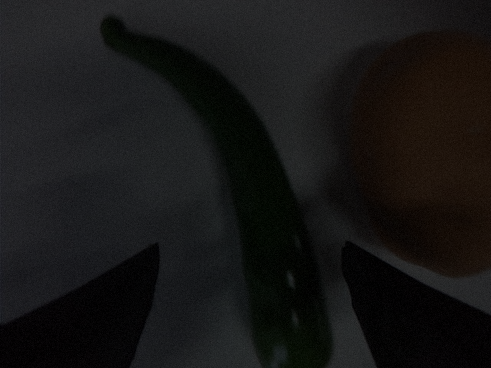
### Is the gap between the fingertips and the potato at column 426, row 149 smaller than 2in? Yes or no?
No.

